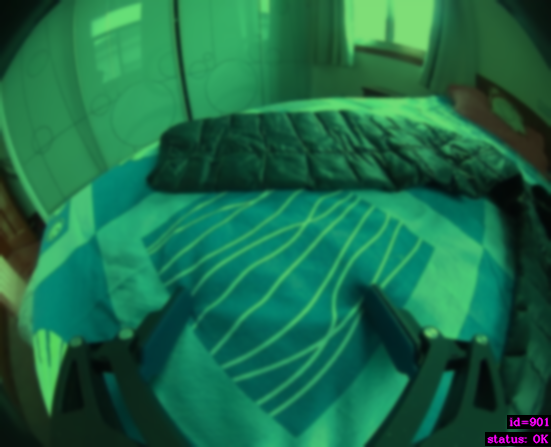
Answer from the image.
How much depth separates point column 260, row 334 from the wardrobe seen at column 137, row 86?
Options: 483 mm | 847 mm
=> 847 mm
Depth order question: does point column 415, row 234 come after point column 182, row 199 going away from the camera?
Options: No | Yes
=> No
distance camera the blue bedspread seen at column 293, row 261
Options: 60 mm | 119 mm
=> 119 mm
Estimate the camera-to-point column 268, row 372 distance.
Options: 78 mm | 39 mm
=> 78 mm
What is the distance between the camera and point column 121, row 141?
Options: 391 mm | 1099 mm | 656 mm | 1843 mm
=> 1099 mm
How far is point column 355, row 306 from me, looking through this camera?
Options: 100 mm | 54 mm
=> 100 mm
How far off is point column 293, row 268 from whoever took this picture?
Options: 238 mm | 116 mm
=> 116 mm
